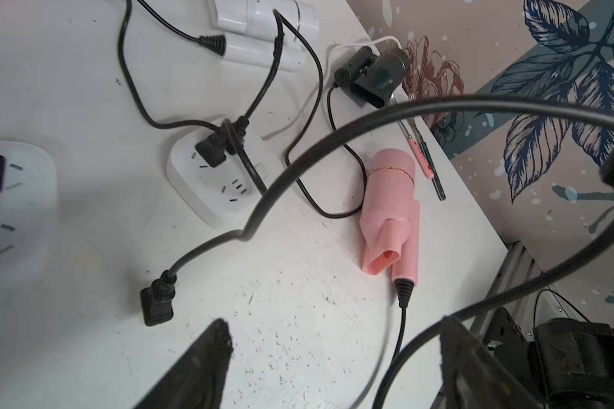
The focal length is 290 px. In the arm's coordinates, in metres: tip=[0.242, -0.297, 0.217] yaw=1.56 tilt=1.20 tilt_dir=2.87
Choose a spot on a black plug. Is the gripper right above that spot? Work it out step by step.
Black plug: pixel (157, 294)
Going straight down, the gripper lands at: (192, 374)
Offset right in the picture ≈ -0.043 m
Offset up in the picture ≈ 0.042 m
Picture right, in the arm's axes = (cos(yaw), sin(yaw)) = (cos(1.56), sin(1.56)) = (0.011, 1.000)
Picture up, in the arm's axes = (-sin(yaw), cos(yaw)) = (-1.000, 0.011)
Move = offset right × picture right + offset up × picture up = -0.043 × (0.011, 1.000) + 0.042 × (-1.000, 0.011) = (-0.042, -0.043) m
Goal = tip + move = (0.242, -0.297) + (-0.042, -0.043) = (0.200, -0.340) m
Distance to move = √((-0.042)² + (-0.043)²) = 0.060 m
Lined up (within 0.02 m)? 0.060 ≥ 0.02, so no
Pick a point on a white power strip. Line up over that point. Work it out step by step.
White power strip: pixel (221, 194)
Going straight down, the gripper lands at: (192, 374)
Offset right in the picture ≈ -0.017 m, after correcting for the viewing angle (in raw pixels, the point is right of the landing spot)
Offset up in the picture ≈ 0.132 m
Picture right, in the arm's axes = (cos(yaw), sin(yaw)) = (cos(1.56), sin(1.56)) = (0.011, 1.000)
Picture up, in the arm's axes = (-sin(yaw), cos(yaw)) = (-1.000, 0.011)
Move = offset right × picture right + offset up × picture up = -0.017 × (0.011, 1.000) + 0.132 × (-1.000, 0.011) = (-0.132, -0.016) m
Goal = tip + move = (0.242, -0.297) + (-0.132, -0.016) = (0.110, -0.313) m
Distance to move = √((-0.132)² + (-0.016)²) = 0.133 m
Already lined up (within 0.02 m)? 0.133 ≥ 0.02, so no
